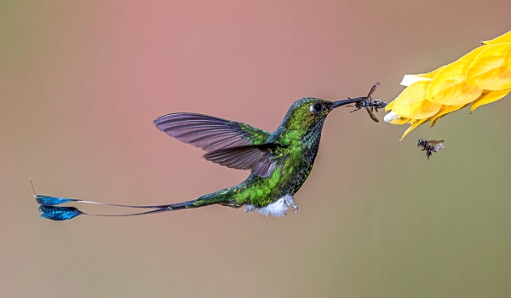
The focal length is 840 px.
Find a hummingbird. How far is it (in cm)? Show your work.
Location: (240, 153)
Edge pixels: (41, 212), (365, 100)
Apparent size = sqrt((365 - 41)^2 + (212 - 100)^2) = 343 px
Real size ≈ 12.9 cm
Depth = focal length * real size / apparent size = 840 * 12.9 / 343 = 31.6 cm
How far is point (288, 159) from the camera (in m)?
0.315
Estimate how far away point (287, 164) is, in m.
0.316
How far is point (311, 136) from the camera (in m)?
0.309
